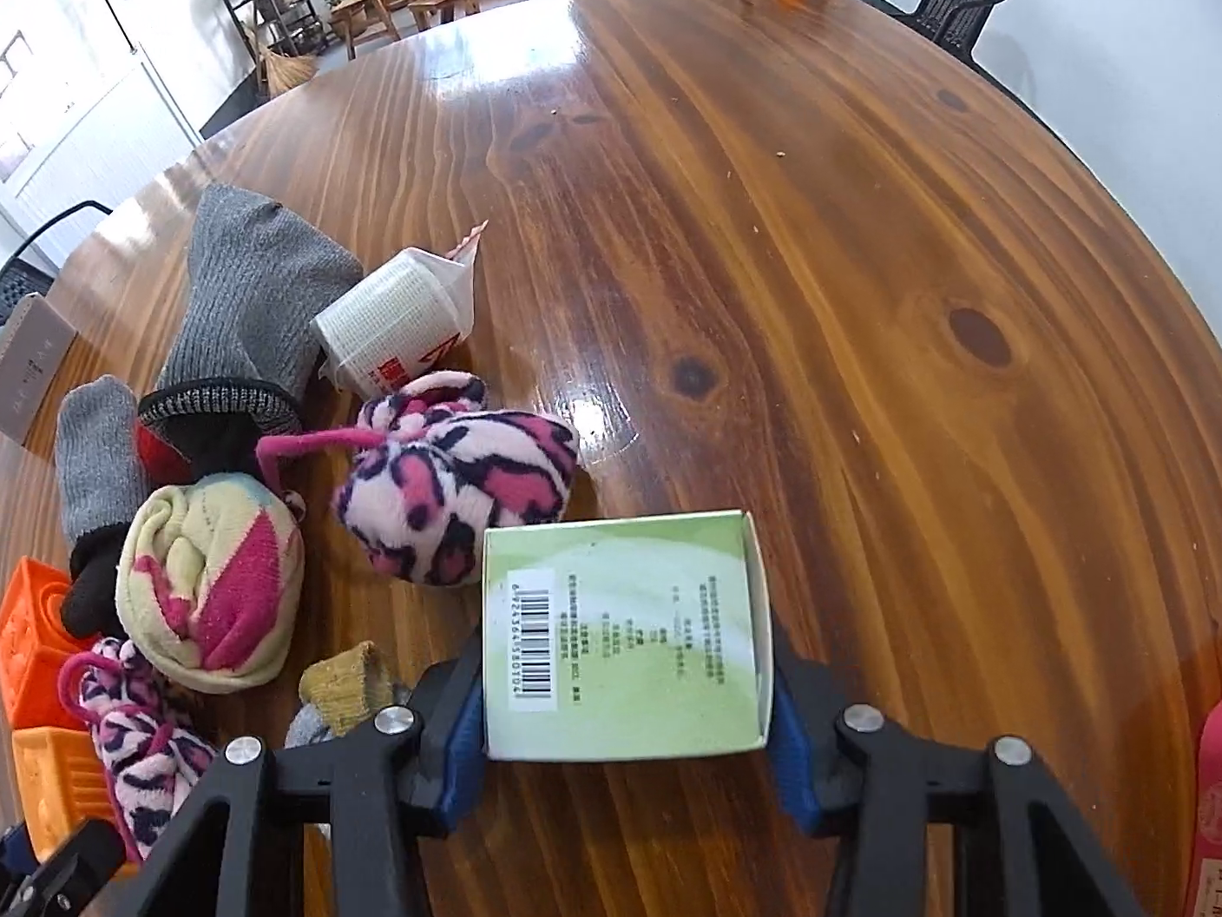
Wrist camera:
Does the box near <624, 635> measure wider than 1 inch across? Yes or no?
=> Yes
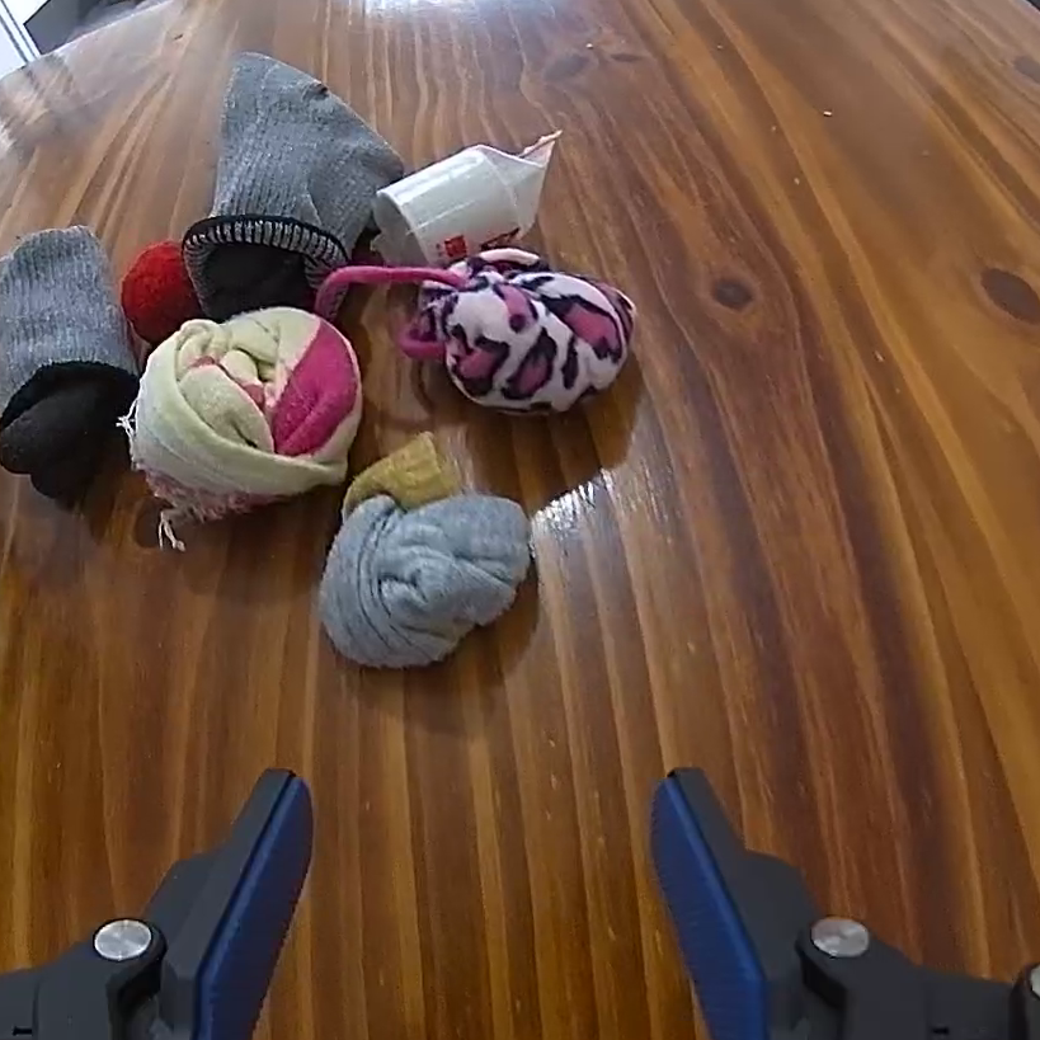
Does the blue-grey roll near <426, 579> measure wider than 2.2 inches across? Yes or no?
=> No
